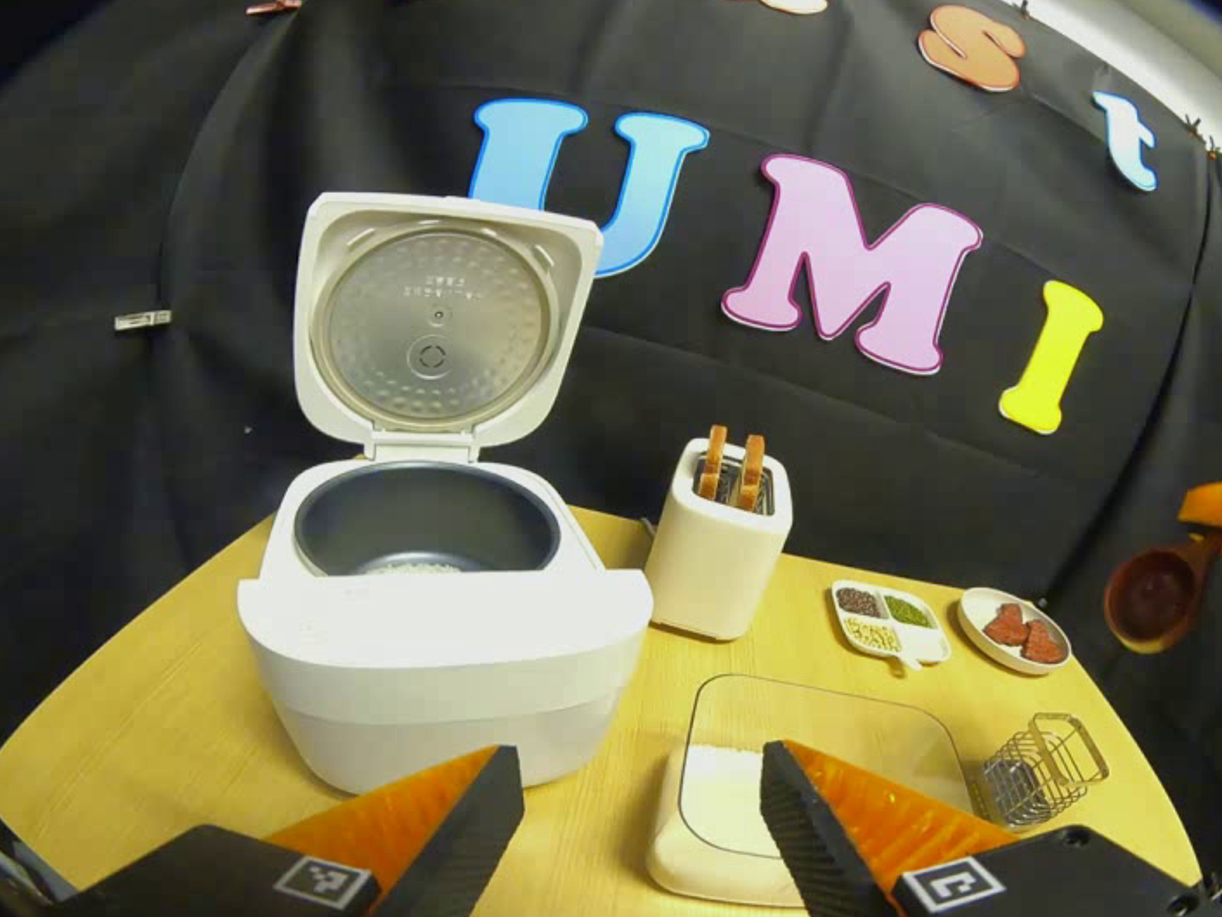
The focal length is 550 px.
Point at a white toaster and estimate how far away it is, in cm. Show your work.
Pixel: (716, 548)
Edge pixels: (659, 515), (781, 554)
Size in the image = √((781 − 659)² + (554 − 515)²) = 128 px
Physical size ≈ 12.6 cm
Depth = focal length × physical size / size in the image = 550 × 12.6 / 128 = 54.1 cm
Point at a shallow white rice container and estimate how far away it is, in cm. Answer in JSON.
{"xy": [720, 805], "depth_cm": 35.1}
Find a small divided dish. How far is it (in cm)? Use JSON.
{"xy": [888, 617], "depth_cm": 64.7}
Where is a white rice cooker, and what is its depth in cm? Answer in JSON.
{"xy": [442, 649], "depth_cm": 23.5}
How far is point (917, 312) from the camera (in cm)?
69.3
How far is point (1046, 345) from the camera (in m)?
0.686
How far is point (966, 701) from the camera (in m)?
0.528
